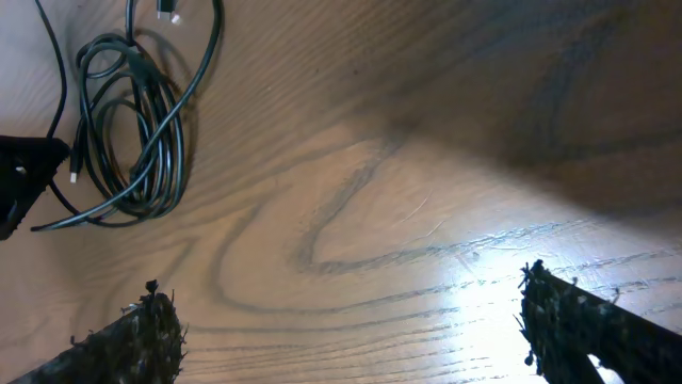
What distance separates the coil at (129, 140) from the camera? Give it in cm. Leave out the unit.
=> 30.1
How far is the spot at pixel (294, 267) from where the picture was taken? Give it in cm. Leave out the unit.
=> 21.8
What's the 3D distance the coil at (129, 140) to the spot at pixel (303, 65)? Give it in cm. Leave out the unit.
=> 19.6
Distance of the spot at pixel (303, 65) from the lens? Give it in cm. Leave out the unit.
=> 19.6
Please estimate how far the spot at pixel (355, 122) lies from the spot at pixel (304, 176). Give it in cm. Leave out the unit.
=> 4.6
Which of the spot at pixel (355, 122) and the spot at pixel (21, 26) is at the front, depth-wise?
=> spot at pixel (355, 122)
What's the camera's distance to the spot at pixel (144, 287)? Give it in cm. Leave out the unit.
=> 32.0
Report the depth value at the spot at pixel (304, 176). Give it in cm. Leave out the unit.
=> 20.5
